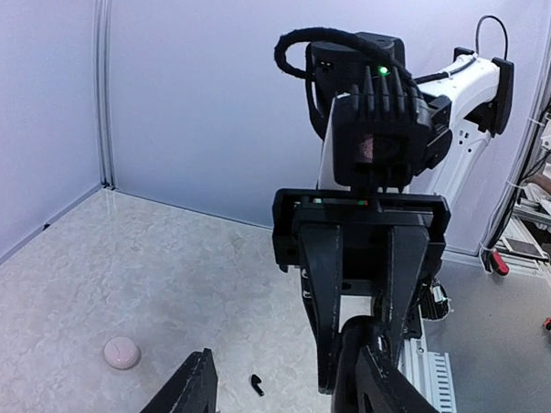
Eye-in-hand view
Comparing point [386, 205] with point [528, 140], the nearer to the camera is point [386, 205].
Measured in 3D, the distance from point [131, 59] to point [156, 336] is 24.7 inches.
For point [131, 59] versus point [312, 355], the deeper object is point [131, 59].
In this photo, of point [156, 336] and point [244, 135], the more distant one is point [244, 135].
